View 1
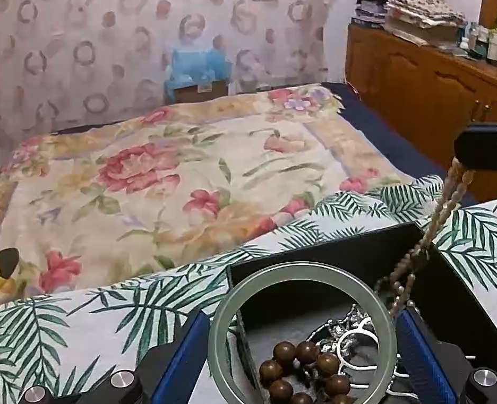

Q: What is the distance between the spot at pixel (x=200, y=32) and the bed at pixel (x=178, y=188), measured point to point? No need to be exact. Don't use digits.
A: One hundred thirty centimetres
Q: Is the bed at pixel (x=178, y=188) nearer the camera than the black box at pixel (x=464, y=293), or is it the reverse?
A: The black box
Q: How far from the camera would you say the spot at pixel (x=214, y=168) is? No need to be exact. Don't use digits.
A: Ninety-one centimetres
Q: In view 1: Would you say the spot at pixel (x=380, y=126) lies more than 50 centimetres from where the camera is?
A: Yes
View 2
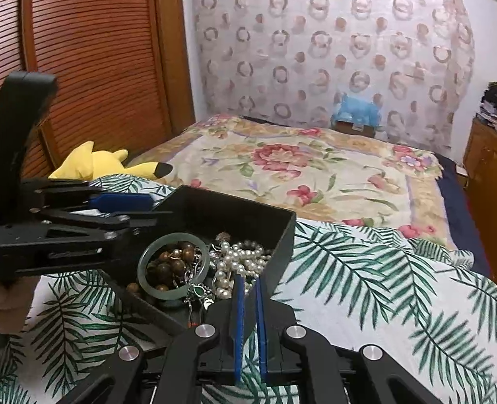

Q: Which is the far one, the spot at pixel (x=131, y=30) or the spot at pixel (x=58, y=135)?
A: The spot at pixel (x=131, y=30)
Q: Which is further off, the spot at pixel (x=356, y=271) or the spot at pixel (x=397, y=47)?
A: The spot at pixel (x=397, y=47)
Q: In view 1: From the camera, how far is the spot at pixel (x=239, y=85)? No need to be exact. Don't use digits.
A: One hundred ninety-five centimetres
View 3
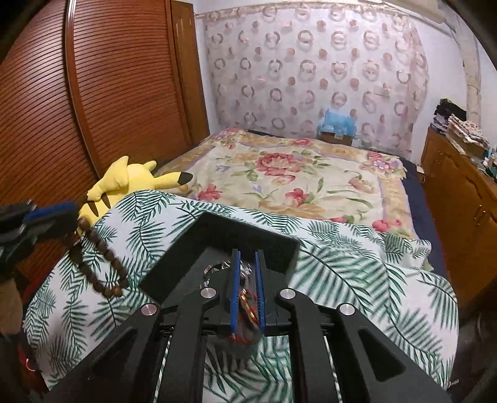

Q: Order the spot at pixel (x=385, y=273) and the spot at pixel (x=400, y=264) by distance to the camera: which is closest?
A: The spot at pixel (x=385, y=273)
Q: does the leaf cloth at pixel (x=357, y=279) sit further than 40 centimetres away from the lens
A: No
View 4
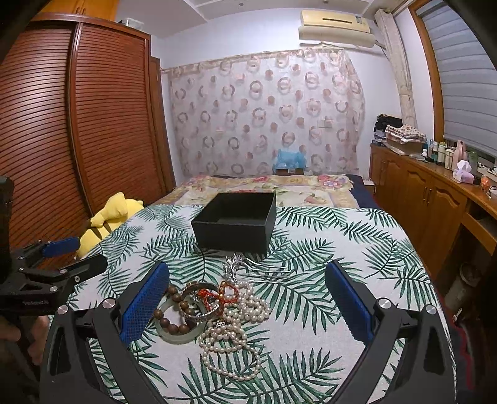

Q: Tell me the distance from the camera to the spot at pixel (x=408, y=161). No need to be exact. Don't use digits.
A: One hundred eleven centimetres
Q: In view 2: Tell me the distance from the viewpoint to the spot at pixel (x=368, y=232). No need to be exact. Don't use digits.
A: Fifty-two centimetres
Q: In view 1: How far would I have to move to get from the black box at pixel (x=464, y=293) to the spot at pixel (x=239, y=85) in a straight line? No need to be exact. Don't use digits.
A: One hundred ninety-six centimetres
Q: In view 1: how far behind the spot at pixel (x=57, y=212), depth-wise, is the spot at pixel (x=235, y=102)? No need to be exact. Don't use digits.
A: Forty-five centimetres
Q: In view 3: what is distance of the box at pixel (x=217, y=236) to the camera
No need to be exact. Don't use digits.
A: Twenty-five centimetres
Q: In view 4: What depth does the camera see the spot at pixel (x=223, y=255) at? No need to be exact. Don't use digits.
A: Thirty-two centimetres
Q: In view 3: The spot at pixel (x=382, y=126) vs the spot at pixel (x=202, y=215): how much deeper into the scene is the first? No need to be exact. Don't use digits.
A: One hundred twelve centimetres
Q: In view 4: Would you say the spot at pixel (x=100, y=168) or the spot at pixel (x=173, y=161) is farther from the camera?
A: The spot at pixel (x=173, y=161)
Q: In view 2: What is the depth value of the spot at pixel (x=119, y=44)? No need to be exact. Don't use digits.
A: Eighty-six centimetres
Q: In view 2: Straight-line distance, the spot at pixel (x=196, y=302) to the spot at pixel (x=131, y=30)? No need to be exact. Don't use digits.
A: One hundred twenty-eight centimetres
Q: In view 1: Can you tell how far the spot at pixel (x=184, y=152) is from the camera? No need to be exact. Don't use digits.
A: One hundred centimetres
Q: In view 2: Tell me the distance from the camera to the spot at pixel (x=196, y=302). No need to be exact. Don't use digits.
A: Nineteen centimetres
